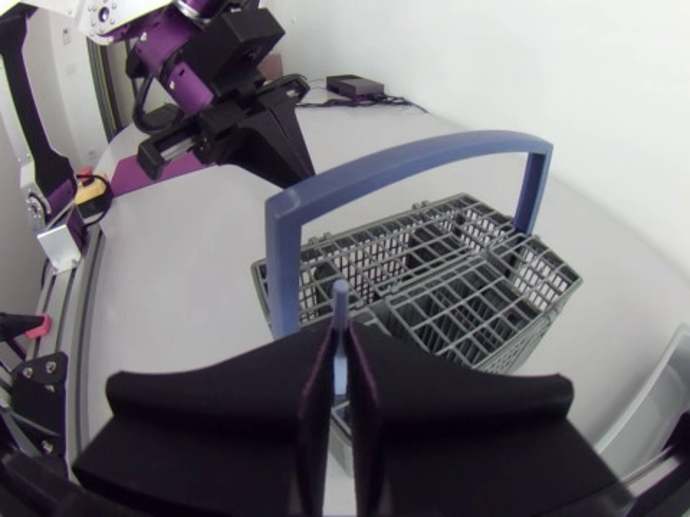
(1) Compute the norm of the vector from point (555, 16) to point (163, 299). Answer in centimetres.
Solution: 86.8 centimetres.
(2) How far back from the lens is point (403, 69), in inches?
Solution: 37.5 inches.
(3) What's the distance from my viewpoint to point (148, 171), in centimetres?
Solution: 17.0 centimetres.
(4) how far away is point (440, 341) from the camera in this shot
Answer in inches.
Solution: 7.3 inches.
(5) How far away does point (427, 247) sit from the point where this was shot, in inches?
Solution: 9.4 inches.
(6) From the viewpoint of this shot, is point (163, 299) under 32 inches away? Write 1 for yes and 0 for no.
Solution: 1
